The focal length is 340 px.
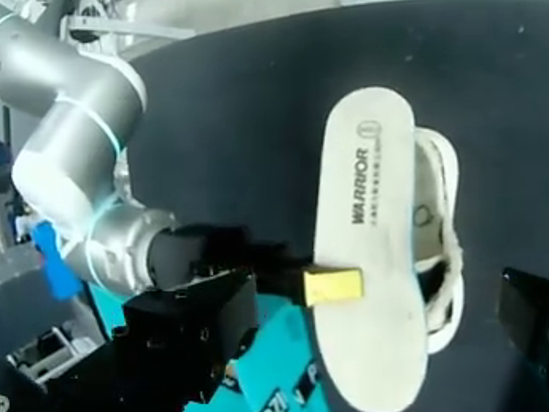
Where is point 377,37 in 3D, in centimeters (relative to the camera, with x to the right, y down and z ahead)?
(10.4, -18.1, 31.6)

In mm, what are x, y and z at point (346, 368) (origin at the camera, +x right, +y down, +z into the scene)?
(46, 125, 233)

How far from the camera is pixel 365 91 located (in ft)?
0.717

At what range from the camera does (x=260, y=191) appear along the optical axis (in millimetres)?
464

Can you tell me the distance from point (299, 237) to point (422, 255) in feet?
0.657

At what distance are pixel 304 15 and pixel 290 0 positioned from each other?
92.1cm

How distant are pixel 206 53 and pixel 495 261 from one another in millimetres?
480

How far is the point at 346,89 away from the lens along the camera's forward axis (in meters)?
0.354

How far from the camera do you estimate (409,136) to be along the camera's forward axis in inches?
7.95

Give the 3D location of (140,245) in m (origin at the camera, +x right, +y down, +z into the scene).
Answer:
(-0.126, 0.039, 0.296)

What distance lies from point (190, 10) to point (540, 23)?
1589 millimetres

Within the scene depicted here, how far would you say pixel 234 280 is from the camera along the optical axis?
0.104m

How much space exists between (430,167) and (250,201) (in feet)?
0.877

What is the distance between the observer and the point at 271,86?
410 millimetres

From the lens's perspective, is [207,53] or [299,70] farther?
[207,53]

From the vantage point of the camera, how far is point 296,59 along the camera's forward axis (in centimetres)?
37.9

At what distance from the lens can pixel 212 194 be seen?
1.717 feet

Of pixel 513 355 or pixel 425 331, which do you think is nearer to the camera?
pixel 425 331

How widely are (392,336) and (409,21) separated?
0.302 m

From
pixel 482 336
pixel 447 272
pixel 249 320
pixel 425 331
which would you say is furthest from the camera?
pixel 482 336

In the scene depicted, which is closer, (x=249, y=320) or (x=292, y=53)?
(x=249, y=320)

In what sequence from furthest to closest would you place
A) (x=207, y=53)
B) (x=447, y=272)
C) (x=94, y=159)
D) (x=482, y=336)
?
1. (x=207, y=53)
2. (x=482, y=336)
3. (x=94, y=159)
4. (x=447, y=272)

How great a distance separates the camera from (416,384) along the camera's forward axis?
8.00 inches
